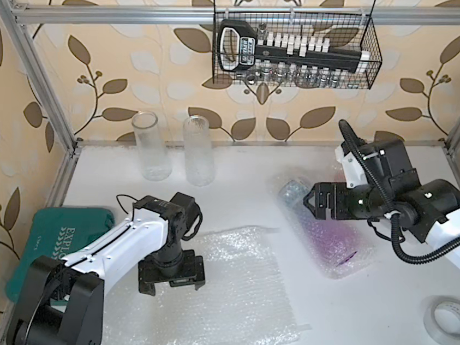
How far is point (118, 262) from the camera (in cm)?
53.0
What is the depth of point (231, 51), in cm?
88.6
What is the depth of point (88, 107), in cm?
117.6
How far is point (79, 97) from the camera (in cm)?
114.3
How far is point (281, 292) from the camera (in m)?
0.925
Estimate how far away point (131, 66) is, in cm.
106.5
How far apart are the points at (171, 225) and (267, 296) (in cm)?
37.8
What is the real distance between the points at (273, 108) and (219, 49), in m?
0.338
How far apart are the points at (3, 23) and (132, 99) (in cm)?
34.9
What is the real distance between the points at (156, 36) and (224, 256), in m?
0.567
